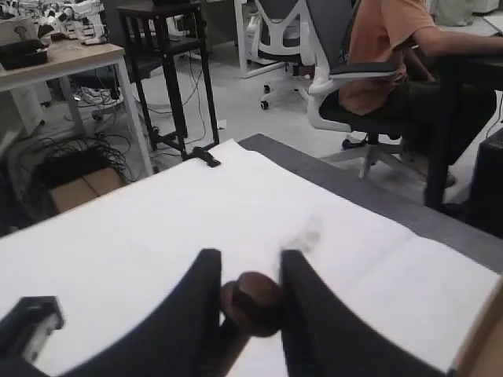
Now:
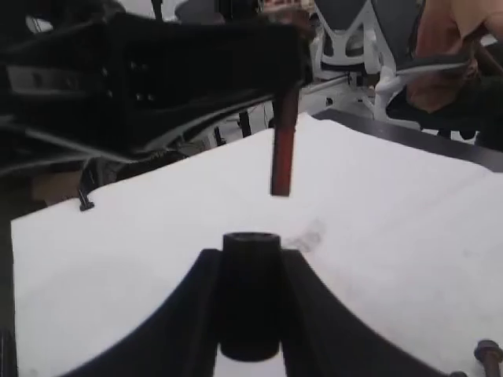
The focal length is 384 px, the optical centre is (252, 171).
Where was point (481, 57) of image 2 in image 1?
[409, 61]
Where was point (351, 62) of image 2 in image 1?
[288, 52]
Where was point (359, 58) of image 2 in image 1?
[296, 49]
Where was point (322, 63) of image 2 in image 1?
[259, 51]
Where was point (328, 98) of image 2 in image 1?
[266, 85]
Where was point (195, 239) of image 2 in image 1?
[93, 331]
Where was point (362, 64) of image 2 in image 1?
[298, 54]
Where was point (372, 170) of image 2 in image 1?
[297, 228]
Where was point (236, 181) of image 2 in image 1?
[151, 239]
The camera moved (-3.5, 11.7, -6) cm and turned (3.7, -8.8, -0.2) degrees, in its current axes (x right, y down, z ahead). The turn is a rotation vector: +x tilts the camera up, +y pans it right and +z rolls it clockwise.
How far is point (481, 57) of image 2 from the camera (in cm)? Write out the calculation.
In image 1: (409, 61)
Lens distortion: small
Corrected for the turn = (409, 61) rotated by (-3.7, 8.8, 0.2) degrees = (480, 81)
Parallax in y = 81 − 57 = 24 px
Pixels from centre = 81 − 171 = -90 px
Depth = (focal length × move down − pixels from centre × move ahead) ÷ parallax = (384 × 11.7 − (-90) × (-6)) ÷ 24 = (4492.8 − 540) ÷ 24 = 3952.8 ÷ 24 = 164.7 cm
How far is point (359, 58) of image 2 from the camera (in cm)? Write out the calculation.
In image 1: (296, 49)
Lens distortion: small
Corrected for the turn = (296, 49) rotated by (-3.7, 8.8, 0.2) degrees = (356, 73)
Parallax in y = 73 − 58 = 15 px
Pixels from centre = 73 − 171 = -98 px
Depth = (focal length × move down − pixels from centre × move ahead) ÷ parallax = (384 × 11.7 − (-98) × (-6)) ÷ 15 = (4492.8 − 588) ÷ 15 = 3904.8 ÷ 15 = 260.3 cm
